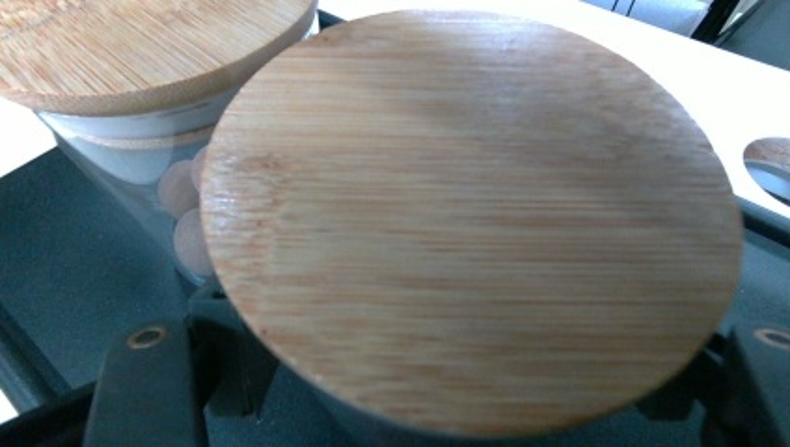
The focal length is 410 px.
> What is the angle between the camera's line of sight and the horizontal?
~55°
